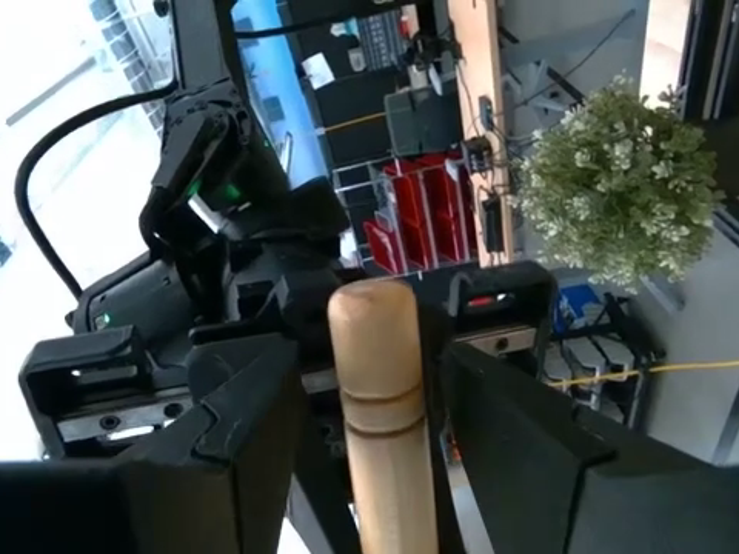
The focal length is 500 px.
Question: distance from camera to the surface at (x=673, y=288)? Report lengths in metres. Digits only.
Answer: 2.503

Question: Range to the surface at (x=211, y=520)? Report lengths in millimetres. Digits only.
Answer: 52

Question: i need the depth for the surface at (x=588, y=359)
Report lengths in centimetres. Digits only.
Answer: 279.8

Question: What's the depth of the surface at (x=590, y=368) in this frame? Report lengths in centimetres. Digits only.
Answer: 273.9

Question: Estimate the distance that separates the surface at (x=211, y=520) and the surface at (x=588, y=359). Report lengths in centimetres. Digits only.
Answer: 302.9

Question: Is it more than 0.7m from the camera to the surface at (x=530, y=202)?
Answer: No.

